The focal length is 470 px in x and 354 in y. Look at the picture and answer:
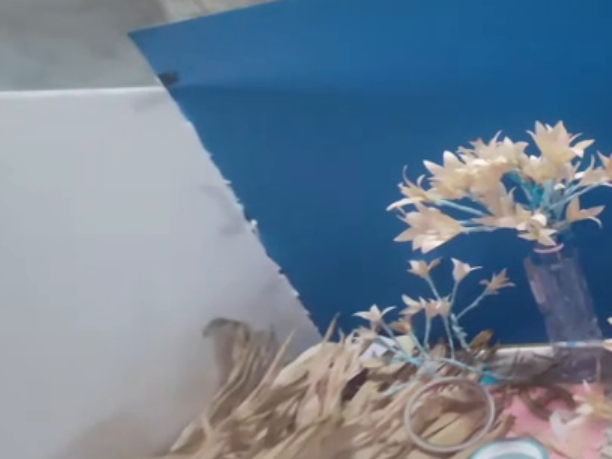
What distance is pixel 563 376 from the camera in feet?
1.68

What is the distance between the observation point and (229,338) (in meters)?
0.65

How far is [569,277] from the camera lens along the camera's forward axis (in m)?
0.46

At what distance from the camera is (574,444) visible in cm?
41.1

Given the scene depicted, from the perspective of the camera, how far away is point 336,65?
0.53 meters

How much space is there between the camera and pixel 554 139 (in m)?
0.35

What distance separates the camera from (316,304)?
0.75m

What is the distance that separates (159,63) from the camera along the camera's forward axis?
64.3 cm

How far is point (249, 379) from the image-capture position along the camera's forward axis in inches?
24.59
